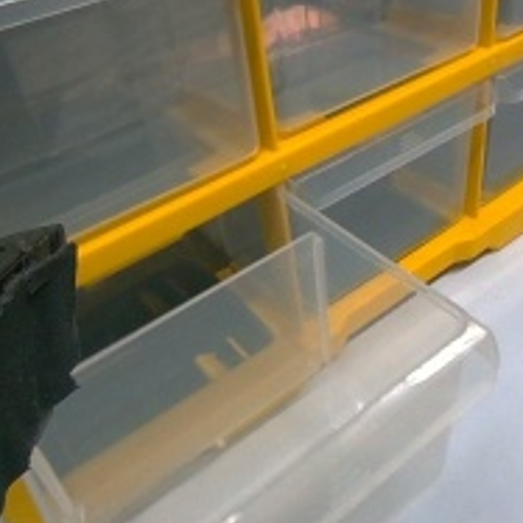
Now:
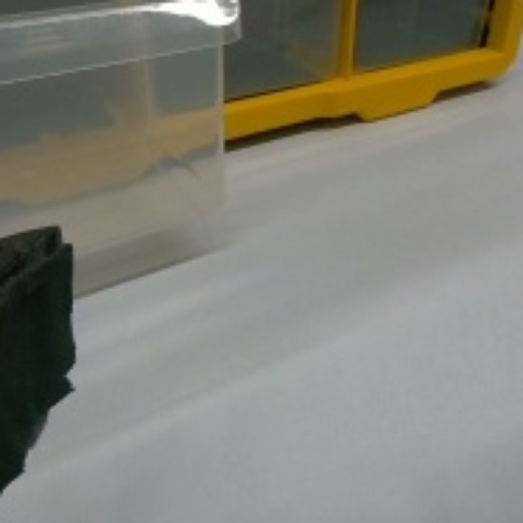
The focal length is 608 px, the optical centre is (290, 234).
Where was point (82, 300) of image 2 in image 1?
out of view
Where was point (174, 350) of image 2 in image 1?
out of view
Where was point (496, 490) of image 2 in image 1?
out of view
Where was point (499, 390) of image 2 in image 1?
out of view
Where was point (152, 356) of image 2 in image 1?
out of view
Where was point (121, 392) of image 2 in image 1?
out of view
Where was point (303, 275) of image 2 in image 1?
out of view
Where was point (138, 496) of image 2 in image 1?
out of view
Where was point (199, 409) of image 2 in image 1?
out of view
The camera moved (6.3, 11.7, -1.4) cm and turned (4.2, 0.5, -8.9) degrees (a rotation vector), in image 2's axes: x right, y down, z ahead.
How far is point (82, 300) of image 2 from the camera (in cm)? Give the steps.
Match in image 1: out of view, so can't triangulate
Estimated depth: about 21.4 cm
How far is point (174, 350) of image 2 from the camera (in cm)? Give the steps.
Match in image 1: out of view, so can't triangulate
Estimated depth: about 19.6 cm
